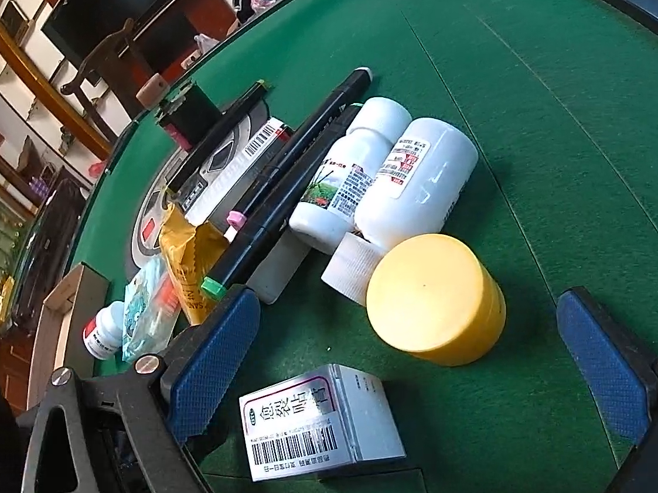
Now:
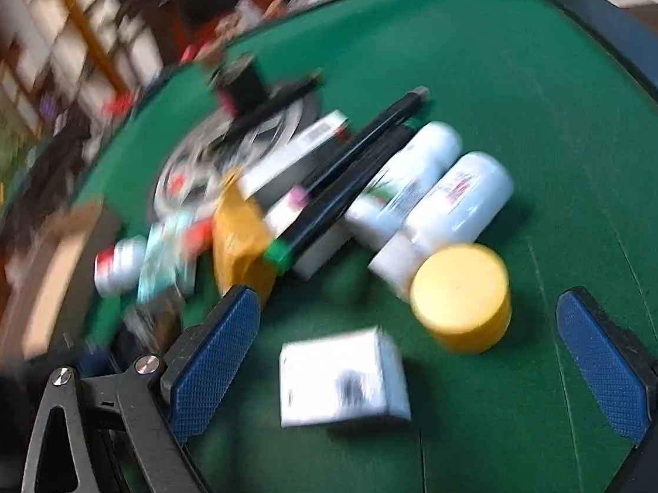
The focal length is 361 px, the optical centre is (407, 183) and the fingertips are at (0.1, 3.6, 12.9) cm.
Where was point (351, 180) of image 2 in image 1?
[293, 183]
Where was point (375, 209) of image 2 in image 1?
[319, 211]
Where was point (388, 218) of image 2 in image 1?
[336, 217]
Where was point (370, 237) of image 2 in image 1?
[322, 244]
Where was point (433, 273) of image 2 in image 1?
[389, 277]
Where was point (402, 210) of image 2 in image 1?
[348, 205]
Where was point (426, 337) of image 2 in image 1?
[401, 355]
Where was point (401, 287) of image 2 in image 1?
[357, 301]
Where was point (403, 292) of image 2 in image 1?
[361, 306]
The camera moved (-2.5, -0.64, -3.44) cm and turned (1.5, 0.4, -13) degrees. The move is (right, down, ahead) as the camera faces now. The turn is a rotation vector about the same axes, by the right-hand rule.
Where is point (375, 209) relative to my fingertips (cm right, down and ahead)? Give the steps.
In image 1: (319, 211)
Lens distortion: small
With the camera's turn undone = (319, 211) rotated by (-1.5, -0.4, 13) degrees = (311, 200)
Disparity in x = 311 - 375 = -64 px
Pixels from centre = 311 - 407 = -96 px
Depth = (focal length * move right - pixels from centre * move ahead) / disparity = (361 * (-2.5) - (-96) * (-3.44)) / (-64) = (-902.5 - 330.24) / (-64) = -1232.74 / (-64) = 19.3 cm
Right of the camera = (x - centre x) * depth / focal length = (375 - 407) * 19.3 / 361 = -1.7 cm
Down from the camera = (y - centre y) * depth / focal length = (209 - 183) * 19.3 / 361 = 1.4 cm
From the fingertips = (right, down, depth) - fingertips = (-1.7, 1.4, 19.3) - (0.1, 3.6, 12.9) = (-1.8, -2.2, 6.4) cm
Is that point where the fingertips would close? no
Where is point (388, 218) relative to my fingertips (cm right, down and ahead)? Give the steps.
In image 1: (336, 217)
Lens distortion: small
With the camera's turn undone = (336, 217) rotated by (-1.5, -0.4, 13) degrees = (326, 209)
Disparity in x = 326 - 388 = -62 px
Pixels from centre = 326 - 407 = -81 px
Depth = (focal length * move right - pixels from centre * move ahead) / disparity = (361 * (-2.5) - (-81) * (-3.44)) / (-62) = (-902.5 - 278.64) / (-62) = -1181.14 / (-62) = 19.1 cm
Right of the camera = (x - centre x) * depth / focal length = (388 - 407) * 19.1 / 361 = -1.0 cm
Down from the camera = (y - centre y) * depth / focal length = (218 - 183) * 19.1 / 361 = 1.9 cm
From the fingertips = (right, down, depth) - fingertips = (-1.0, 1.9, 19.1) - (0.1, 3.6, 12.9) = (-1.1, -1.7, 6.2) cm
Is that point where the fingertips would close? no
